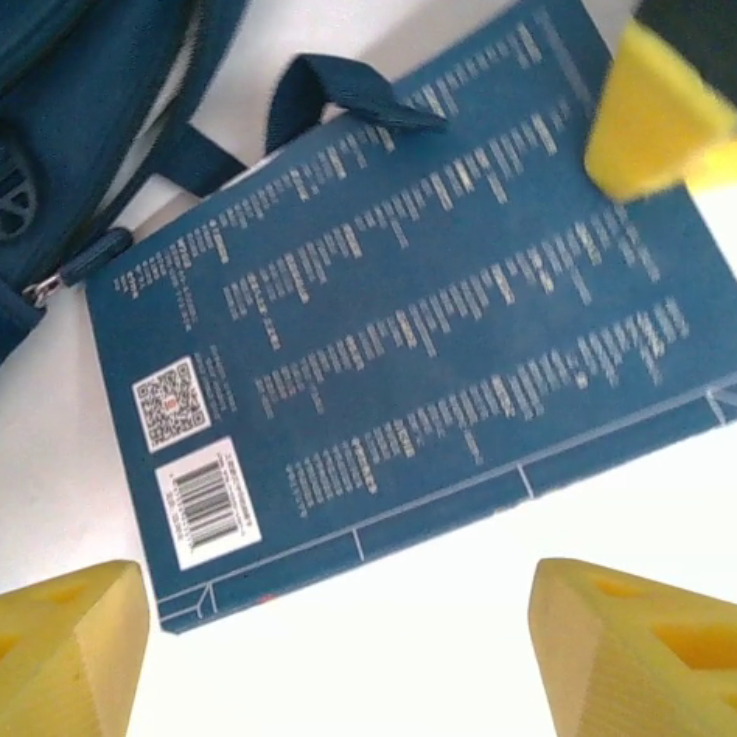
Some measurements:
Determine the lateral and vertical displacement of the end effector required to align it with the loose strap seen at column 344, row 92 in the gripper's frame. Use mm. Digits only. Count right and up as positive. [2, 66]
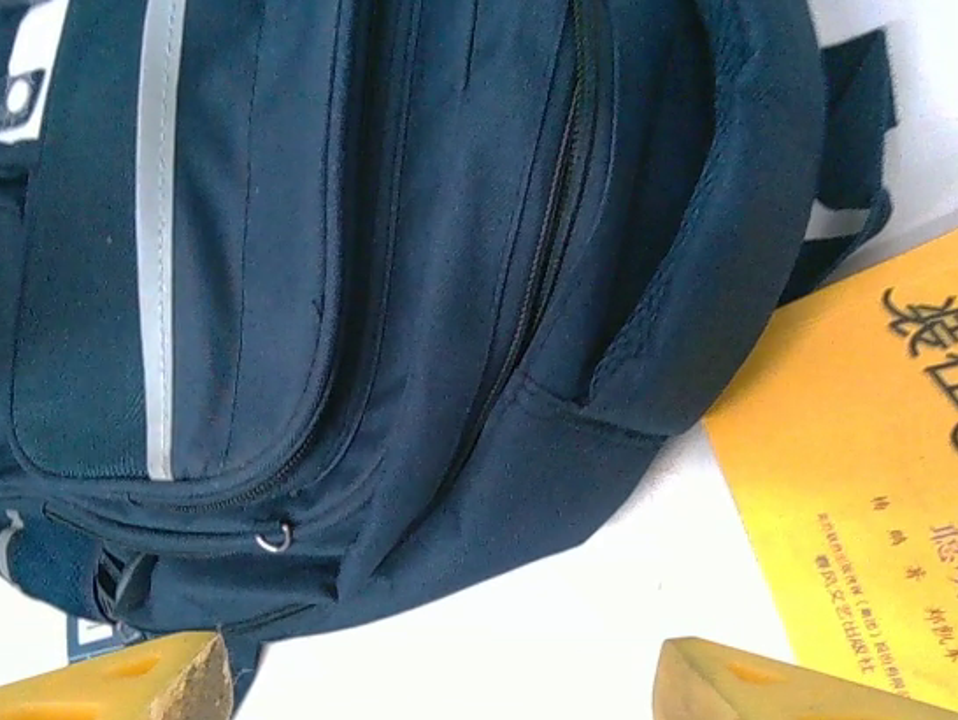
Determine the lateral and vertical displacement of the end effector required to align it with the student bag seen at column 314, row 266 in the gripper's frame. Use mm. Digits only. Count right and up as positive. [-32, 29]
